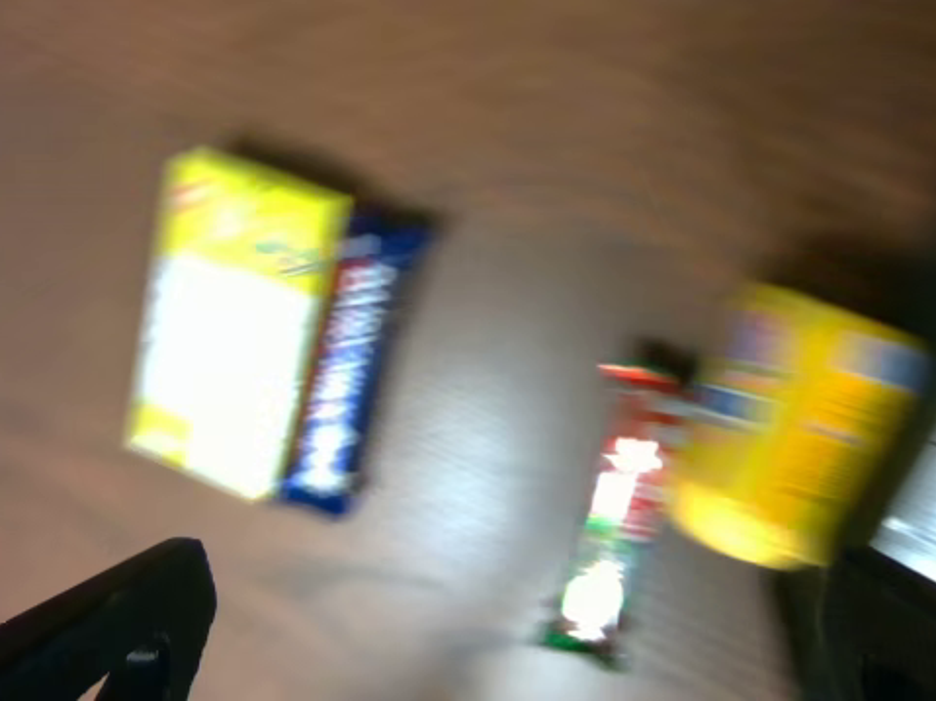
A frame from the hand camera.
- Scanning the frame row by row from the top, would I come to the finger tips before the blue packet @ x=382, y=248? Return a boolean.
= false
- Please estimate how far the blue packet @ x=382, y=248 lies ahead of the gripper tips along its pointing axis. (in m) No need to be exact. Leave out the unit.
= 0.19
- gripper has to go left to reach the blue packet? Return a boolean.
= true
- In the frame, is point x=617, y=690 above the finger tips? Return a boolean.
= false
